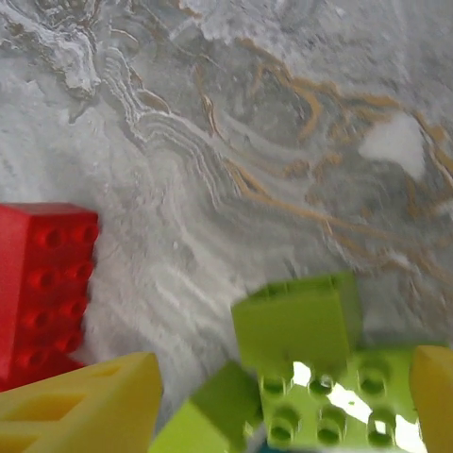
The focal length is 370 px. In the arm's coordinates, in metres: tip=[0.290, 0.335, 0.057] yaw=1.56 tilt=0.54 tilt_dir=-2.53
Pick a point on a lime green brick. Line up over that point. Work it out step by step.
Lime green brick: pixel (215, 422)
Going straight down, the gripper lands at: (293, 357)
Offset right in the picture ≈ -0.027 m
Offset up in the picture ≈ -0.024 m
Picture right, in the arm's axes = (cos(yaw), sin(yaw)) = (cos(1.56), sin(1.56)) = (0.011, 1.000)
Picture up, in the arm's axes = (-sin(yaw), cos(yaw)) = (-1.000, 0.011)
Move = offset right · picture right + offset up · picture up = -0.027 · (0.011, 1.000) + (-0.024) · (-1.000, 0.011) = (0.024, -0.027) m
New position = tip + move = (0.290, 0.335) + (0.024, -0.027) = (0.314, 0.308) m
Distance to move = √(0.024² + (-0.027)²) = 0.036 m
Lined up before moving (within 0.02 m)? 0.036 ≥ 0.02, so no
